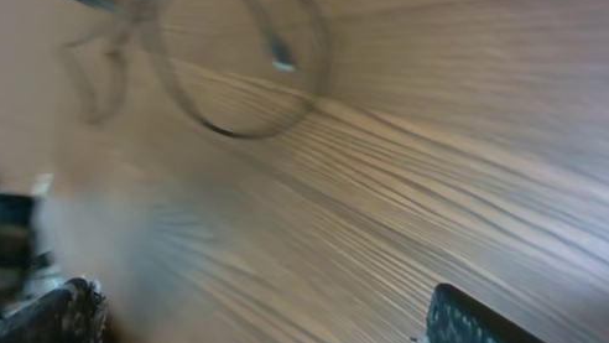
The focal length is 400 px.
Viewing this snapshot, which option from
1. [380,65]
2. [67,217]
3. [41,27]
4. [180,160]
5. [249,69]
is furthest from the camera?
[41,27]

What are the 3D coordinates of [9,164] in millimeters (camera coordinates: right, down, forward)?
(-625, -15, 792)

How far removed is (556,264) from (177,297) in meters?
0.353

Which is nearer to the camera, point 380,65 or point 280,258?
point 380,65

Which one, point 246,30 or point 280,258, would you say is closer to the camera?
point 280,258

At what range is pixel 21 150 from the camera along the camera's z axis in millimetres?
799

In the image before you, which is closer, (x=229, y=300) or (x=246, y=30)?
(x=229, y=300)

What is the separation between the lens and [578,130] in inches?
8.59

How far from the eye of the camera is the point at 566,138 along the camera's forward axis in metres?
0.221

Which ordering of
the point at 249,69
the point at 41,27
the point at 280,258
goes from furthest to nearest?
the point at 41,27, the point at 249,69, the point at 280,258

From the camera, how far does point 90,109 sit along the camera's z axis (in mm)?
722

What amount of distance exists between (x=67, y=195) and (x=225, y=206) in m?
0.494

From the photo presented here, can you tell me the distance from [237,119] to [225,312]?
190mm

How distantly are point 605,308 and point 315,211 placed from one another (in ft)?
0.603

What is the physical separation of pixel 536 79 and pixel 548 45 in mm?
20

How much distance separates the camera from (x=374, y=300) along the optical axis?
0.914ft

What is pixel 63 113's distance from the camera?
0.833 meters

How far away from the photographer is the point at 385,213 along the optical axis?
0.929ft

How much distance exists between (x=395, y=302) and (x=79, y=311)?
21.8 centimetres

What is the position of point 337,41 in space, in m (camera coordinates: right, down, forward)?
(0.027, -0.110, 0.338)

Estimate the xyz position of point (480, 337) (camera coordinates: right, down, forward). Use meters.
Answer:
(0.032, 0.031, 0.078)

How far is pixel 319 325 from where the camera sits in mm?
304

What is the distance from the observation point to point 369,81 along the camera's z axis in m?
0.310
